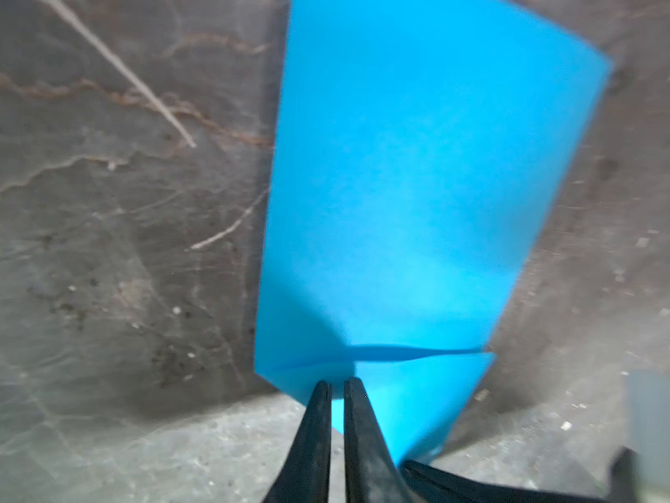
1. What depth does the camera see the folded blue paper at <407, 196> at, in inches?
3.4 inches
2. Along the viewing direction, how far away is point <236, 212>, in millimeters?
72 millimeters
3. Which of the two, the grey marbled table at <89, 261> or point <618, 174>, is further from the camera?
point <618, 174>
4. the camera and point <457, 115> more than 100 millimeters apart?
no
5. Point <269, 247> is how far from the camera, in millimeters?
79 millimeters
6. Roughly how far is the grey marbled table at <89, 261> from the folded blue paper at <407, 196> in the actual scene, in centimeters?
8.4 centimeters
